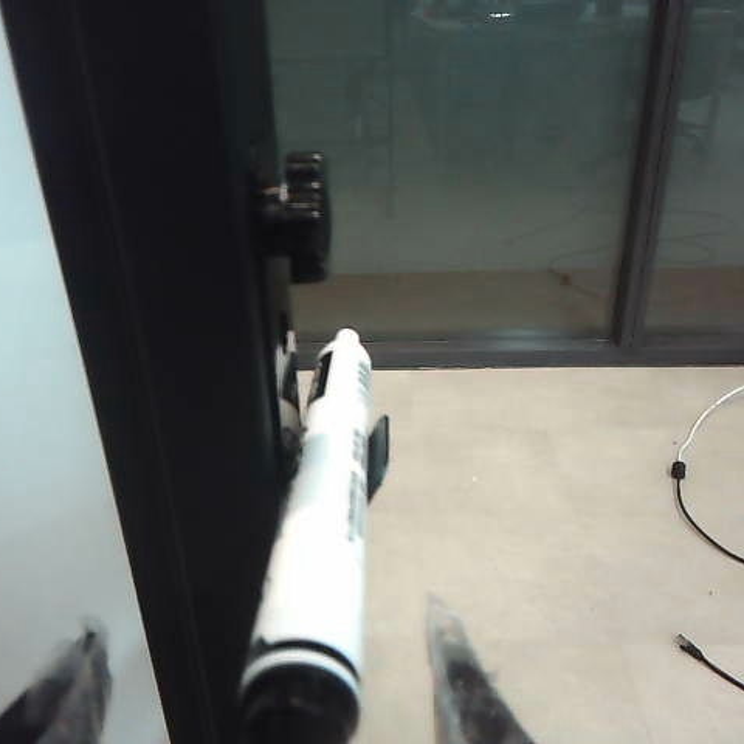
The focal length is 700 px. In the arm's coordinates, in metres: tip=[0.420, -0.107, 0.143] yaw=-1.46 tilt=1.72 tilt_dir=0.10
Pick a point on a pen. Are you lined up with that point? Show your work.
Pen: at (327, 529)
Spot straight below the gripper: (266, 644)
Offset right in the image ≈ 0.008 m
Offset up in the image ≈ 0.023 m
Image right, in the arm's axes = (cos(yaw), sin(yaw)) = (cos(-1.46), sin(-1.46)) = (0.111, -0.994)
Image up, in the arm's axes = (-sin(yaw), cos(yaw)) = (0.994, 0.111)
Move = offset right × image right + offset up × image up = 0.008 × (0.111, -0.994) + 0.023 × (0.994, 0.111) = (0.024, -0.005) m
New position = tip + move = (0.420, -0.107) + (0.024, -0.005) = (0.444, -0.112) m
Distance to move = √(0.024² + (-0.005)²) = 0.025 m
Lined up (within 0.02 m)? 0.025 ≥ 0.02, so no
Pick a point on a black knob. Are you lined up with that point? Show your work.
Black knob: at (301, 210)
Spot straight below the gripper: (266, 644)
Offset right in the image ≈ 0.005 m
Offset up in the image ≈ 0.043 m
Image right, in the arm's axes = (cos(yaw), sin(yaw)) = (cos(-1.46), sin(-1.46)) = (0.111, -0.994)
Image up, in the arm's axes = (-sin(yaw), cos(yaw)) = (0.994, 0.111)
Move = offset right × image right + offset up × image up = 0.005 × (0.111, -0.994) + 0.043 × (0.994, 0.111) = (0.043, 0.000) m
New position = tip + move = (0.420, -0.107) + (0.043, 0.000) = (0.463, -0.107) m
Distance to move = √(0.043² + 0.000²) = 0.043 m
Lined up (within 0.02 m)? 0.043 ≥ 0.02, so no
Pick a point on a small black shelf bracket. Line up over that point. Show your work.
Small black shelf bracket: at (374, 459)
Spot straight below the gripper: (266, 644)
Offset right in the image ≈ 0.016 m
Offset up in the image ≈ 0.056 m
Image right, in the arm's axes = (cos(yaw), sin(yaw)) = (cos(-1.46), sin(-1.46)) = (0.111, -0.994)
Image up, in the arm's axes = (-sin(yaw), cos(yaw)) = (0.994, 0.111)
Move = offset right × image right + offset up × image up = 0.016 × (0.111, -0.994) + 0.056 × (0.994, 0.111) = (0.057, -0.010) m
New position = tip + move = (0.420, -0.107) + (0.057, -0.010) = (0.477, -0.117) m
Distance to move = √(0.057² + (-0.010)²) = 0.058 m
Lined up already (within 0.02 m)? 0.058 ≥ 0.02, so no
